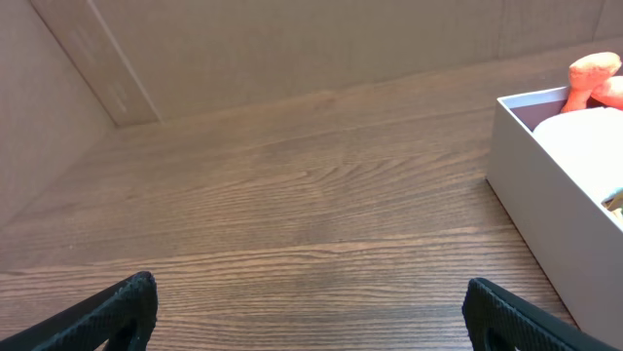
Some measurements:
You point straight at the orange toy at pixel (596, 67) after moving 8.4 in to the right and 1.6 in up.
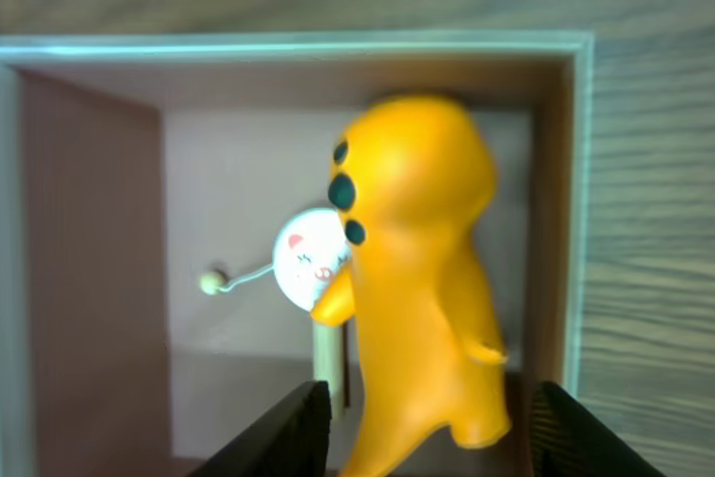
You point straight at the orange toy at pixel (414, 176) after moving 0.1 in to the left and 1.1 in up.
